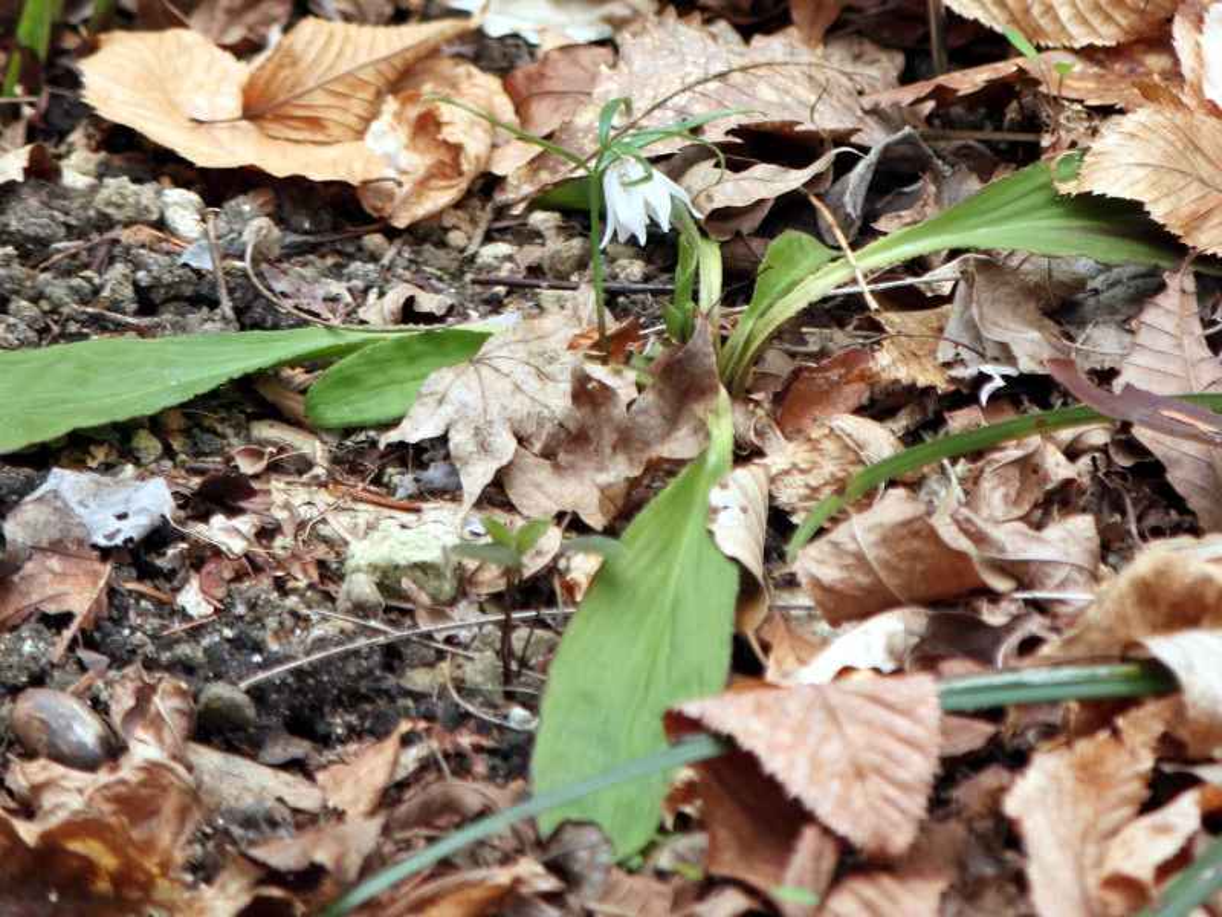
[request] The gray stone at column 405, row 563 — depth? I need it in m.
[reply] Somewhere near 0.281 meters.
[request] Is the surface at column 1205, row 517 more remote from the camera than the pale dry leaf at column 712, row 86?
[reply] no
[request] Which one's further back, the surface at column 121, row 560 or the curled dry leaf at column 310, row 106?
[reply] Farther: the curled dry leaf at column 310, row 106
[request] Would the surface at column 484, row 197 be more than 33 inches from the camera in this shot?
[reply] no
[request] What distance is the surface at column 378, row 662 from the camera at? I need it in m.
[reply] About 0.270 meters.
